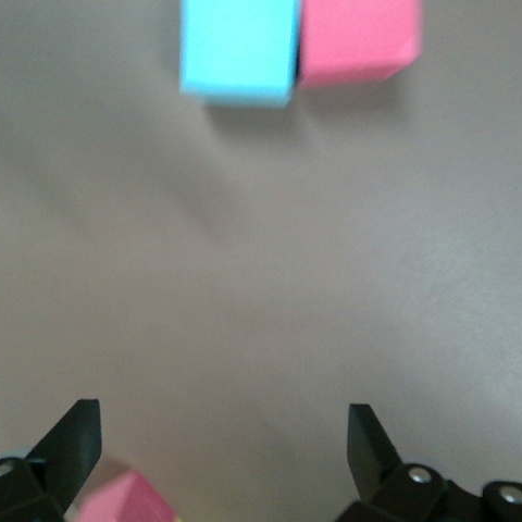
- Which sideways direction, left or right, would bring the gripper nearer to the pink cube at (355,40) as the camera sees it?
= right
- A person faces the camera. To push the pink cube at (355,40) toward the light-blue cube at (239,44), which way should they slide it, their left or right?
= right
